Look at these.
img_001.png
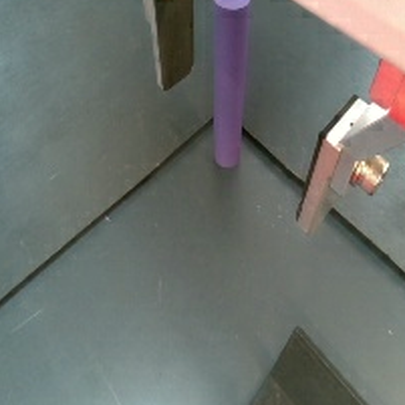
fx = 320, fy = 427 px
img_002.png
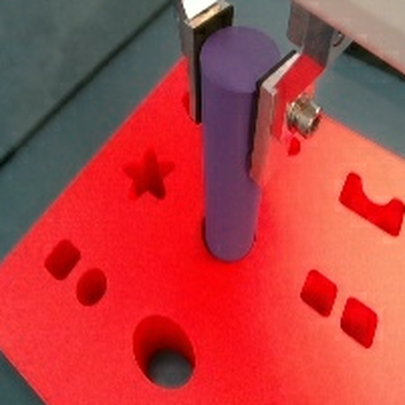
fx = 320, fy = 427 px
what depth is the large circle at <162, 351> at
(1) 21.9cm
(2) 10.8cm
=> 1
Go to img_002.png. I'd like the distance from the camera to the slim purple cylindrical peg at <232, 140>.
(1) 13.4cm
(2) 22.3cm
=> 1
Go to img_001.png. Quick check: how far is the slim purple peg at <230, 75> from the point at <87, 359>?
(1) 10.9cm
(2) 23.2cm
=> 2
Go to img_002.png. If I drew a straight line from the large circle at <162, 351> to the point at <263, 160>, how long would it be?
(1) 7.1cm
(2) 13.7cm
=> 2
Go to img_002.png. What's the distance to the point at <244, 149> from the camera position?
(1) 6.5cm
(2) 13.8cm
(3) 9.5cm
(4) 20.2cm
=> 2
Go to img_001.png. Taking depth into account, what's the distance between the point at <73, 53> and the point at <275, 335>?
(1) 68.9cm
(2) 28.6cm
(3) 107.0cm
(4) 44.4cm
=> 2
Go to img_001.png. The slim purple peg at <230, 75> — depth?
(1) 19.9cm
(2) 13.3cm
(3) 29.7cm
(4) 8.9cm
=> 3
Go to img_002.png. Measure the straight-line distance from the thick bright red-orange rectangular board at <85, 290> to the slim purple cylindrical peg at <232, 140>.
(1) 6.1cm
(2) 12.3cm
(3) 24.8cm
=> 2
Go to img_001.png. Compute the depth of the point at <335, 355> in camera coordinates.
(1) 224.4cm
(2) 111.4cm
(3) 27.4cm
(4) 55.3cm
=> 3
